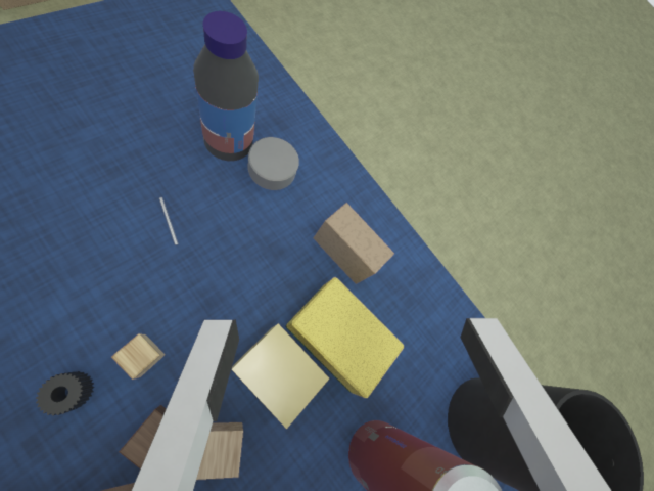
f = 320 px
Can you measure the cube at x=222, y=451 to the box at x=353, y=244 (millimeters)? The distance of the cube at x=222, y=451 from the box at x=353, y=244 is about 192 millimeters.
Estimate depth: the block at x=280, y=374. Measure in millimeters. The distance between the camera and the block at x=280, y=374 comes out to 246 millimeters.
Tell me the distance between the camera and the sponge at x=345, y=338. Measure in millimeters. Looking through the camera, the sponge at x=345, y=338 is about 276 millimeters away.
Which is the far one, the surface at x=468, y=362 or the cube at x=222, y=451? Of the surface at x=468, y=362 and the cube at x=222, y=451, the more distant from the viewpoint is the surface at x=468, y=362.
Report the depth value at the gear at x=57, y=393. Measure in millimeters. The distance between the lens and the gear at x=57, y=393 is 235 millimeters.
Which object lies further away from the lens, the can at x=410, y=463 or the box at x=353, y=244? Between the can at x=410, y=463 and the box at x=353, y=244, the object deeper in the scene is the box.
Between the surface at x=501, y=292 and the surface at x=389, y=451, which is further from where the shot was taken? Between the surface at x=389, y=451 and the surface at x=501, y=292, the more distant from the lens is the surface at x=501, y=292.
